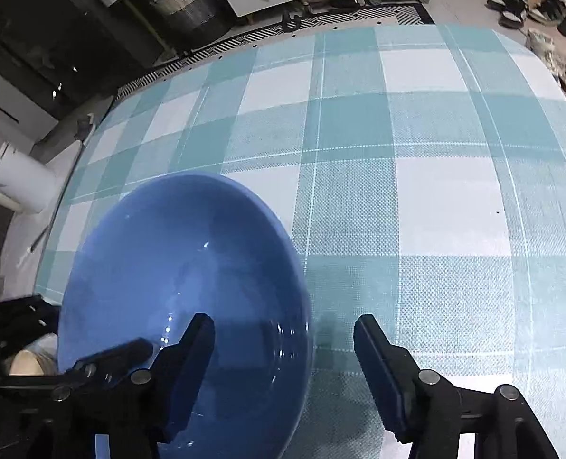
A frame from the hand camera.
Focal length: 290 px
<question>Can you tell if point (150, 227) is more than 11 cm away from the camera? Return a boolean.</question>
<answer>True</answer>
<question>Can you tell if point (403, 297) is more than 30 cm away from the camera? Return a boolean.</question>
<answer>False</answer>
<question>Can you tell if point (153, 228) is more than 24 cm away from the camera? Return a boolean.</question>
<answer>False</answer>
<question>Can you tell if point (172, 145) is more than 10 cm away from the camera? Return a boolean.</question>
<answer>True</answer>
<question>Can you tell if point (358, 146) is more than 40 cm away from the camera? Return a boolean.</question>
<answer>False</answer>
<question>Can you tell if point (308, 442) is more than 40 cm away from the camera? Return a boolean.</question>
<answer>False</answer>
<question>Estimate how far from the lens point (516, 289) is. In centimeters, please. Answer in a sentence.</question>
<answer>In camera coordinates, point (516, 289) has a depth of 13.8 cm.</answer>
